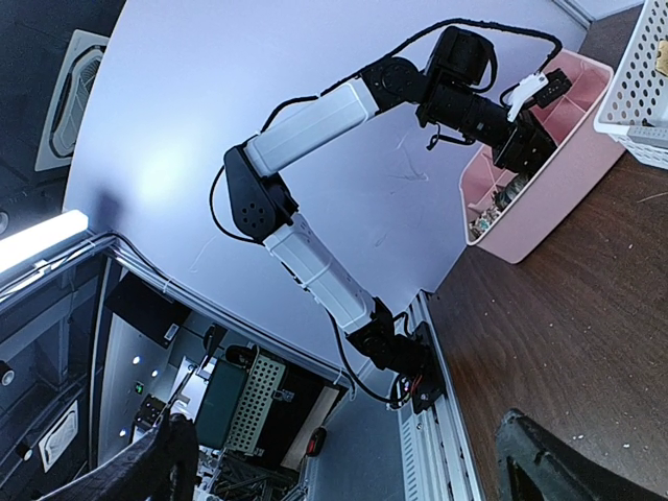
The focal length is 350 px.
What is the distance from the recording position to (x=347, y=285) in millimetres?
521

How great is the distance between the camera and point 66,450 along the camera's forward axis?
3.502 metres

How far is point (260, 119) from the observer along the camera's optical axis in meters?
0.681

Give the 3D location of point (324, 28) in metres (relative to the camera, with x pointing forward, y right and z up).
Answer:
(0.611, -0.030, 0.436)

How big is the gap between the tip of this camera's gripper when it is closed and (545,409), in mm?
306

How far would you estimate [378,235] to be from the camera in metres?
0.750

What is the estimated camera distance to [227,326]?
830mm

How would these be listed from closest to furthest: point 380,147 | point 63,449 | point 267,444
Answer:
point 380,147 < point 267,444 < point 63,449

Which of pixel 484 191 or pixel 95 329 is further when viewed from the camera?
pixel 95 329

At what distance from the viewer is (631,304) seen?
9.77 inches

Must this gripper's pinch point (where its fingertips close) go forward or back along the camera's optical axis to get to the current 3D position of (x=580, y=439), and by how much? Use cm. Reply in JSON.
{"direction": "forward", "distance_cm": 13.7}

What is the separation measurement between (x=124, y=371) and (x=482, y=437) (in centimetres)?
607.0

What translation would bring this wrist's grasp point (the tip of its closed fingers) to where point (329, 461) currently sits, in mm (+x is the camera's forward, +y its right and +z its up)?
(626, -25, -439)

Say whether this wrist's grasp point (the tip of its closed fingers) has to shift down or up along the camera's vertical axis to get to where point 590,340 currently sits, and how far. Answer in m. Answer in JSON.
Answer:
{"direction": "down", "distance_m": 0.036}

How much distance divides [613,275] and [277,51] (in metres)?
0.678

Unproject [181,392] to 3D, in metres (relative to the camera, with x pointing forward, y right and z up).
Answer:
(3.956, -2.016, -1.842)

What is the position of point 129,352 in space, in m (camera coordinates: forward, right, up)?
(4.856, -3.369, -1.671)

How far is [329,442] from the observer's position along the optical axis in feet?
2.600

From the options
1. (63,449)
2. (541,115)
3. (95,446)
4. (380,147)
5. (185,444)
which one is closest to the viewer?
(185,444)

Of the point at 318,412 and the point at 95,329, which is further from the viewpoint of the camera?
the point at 95,329

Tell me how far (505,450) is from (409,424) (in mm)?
492

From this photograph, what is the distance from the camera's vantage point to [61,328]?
328.4 cm

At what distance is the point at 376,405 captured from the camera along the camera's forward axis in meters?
0.671

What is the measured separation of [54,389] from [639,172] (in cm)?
562.6

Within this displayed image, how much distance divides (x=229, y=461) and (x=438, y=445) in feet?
10.000

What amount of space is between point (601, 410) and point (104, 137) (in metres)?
1.015
